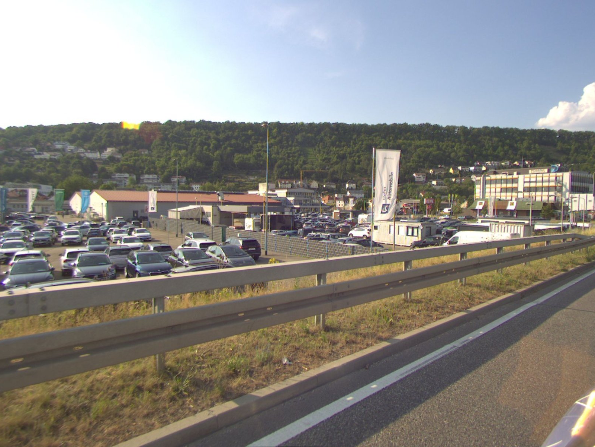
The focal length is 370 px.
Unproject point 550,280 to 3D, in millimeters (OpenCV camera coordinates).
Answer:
(5421, 1175, 8029)

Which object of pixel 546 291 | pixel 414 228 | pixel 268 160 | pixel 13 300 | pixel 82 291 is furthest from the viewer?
pixel 414 228

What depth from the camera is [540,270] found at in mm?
9037

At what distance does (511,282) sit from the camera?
7419 millimetres

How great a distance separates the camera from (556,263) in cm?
1034

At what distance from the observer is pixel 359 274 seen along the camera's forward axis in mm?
7440

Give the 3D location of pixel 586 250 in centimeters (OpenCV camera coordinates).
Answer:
(1099, 96, 1425)

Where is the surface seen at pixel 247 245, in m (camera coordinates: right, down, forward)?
(-3.55, 1.46, 25.88)

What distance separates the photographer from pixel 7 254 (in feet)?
84.3

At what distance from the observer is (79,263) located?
17572 mm

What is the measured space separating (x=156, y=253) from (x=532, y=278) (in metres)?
17.4

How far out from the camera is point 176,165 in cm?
4936

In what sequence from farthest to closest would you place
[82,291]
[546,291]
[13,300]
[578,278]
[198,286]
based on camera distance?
[198,286], [82,291], [13,300], [578,278], [546,291]

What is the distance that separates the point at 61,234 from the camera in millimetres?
39307

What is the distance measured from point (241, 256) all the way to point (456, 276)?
16017 millimetres

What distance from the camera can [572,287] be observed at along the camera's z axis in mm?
7696

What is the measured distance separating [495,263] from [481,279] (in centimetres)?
41

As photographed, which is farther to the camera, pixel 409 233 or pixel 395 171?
pixel 409 233

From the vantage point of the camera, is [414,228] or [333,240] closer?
[333,240]

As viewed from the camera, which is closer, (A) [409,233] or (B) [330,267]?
(B) [330,267]

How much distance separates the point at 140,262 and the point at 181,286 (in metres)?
5.99

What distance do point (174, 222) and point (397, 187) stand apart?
46.5 meters

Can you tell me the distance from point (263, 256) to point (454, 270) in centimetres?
2317
